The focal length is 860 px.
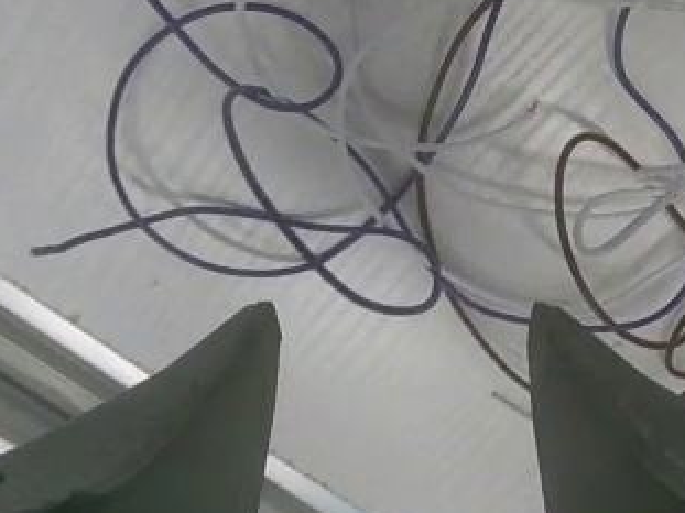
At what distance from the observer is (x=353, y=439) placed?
0.799 ft

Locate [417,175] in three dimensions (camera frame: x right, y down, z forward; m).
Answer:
(0.019, -0.021, 0.217)

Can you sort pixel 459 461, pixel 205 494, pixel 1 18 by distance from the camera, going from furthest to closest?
pixel 459 461 → pixel 1 18 → pixel 205 494

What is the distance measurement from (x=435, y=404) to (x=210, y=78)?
105 mm

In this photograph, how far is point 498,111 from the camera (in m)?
0.210

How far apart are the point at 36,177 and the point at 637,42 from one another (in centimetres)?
15.0

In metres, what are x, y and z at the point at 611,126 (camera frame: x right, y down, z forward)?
(0.067, -0.033, 0.211)

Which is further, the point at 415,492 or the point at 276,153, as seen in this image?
the point at 415,492

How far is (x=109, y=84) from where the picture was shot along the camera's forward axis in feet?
0.686

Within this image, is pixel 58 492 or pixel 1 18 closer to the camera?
pixel 58 492

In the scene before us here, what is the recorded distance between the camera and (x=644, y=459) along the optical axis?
0.278 ft

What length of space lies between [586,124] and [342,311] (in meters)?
0.079

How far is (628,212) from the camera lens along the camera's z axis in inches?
8.61

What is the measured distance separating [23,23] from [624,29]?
14.1cm

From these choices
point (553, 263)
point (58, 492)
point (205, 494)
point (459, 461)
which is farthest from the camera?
point (459, 461)

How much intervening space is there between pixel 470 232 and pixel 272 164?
0.053 m

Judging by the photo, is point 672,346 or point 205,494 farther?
point 672,346

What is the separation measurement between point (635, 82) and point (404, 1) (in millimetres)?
60

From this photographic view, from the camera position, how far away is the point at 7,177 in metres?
0.217

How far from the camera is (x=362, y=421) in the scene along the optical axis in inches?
9.51

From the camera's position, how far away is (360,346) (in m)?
0.233

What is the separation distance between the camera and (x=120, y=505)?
7.5 centimetres

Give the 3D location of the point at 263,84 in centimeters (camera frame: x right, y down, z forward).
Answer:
(-1.8, -4.2, 20.9)
